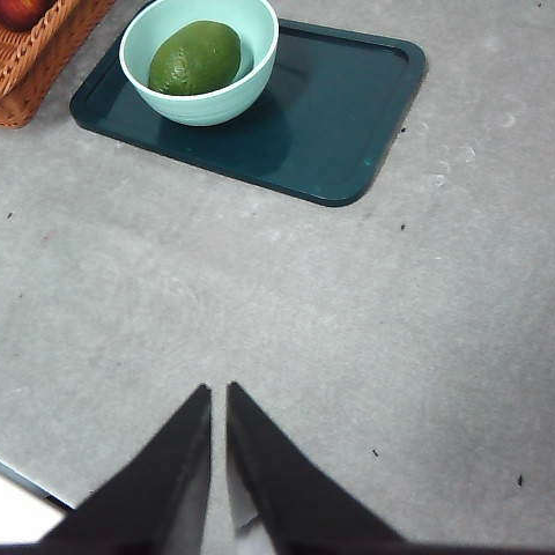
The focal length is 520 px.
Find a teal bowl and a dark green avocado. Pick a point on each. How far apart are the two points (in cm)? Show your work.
Teal bowl: pixel (146, 44), depth ≈ 41.2 cm
Dark green avocado: pixel (197, 59), depth ≈ 38.7 cm
Gap in the image plane ≈ 4.7 cm
Depth gap = 41.2 − 38.7 = 2.5 cm
Distance = √(gap in the image plane² + depth gap²) = √(4.7² + 2.5²) = 5.3 cm
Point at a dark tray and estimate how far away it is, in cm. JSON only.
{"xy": [334, 104], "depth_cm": 41.2}
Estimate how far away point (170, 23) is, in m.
0.42
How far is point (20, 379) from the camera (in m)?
0.35
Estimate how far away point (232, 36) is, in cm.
40.1
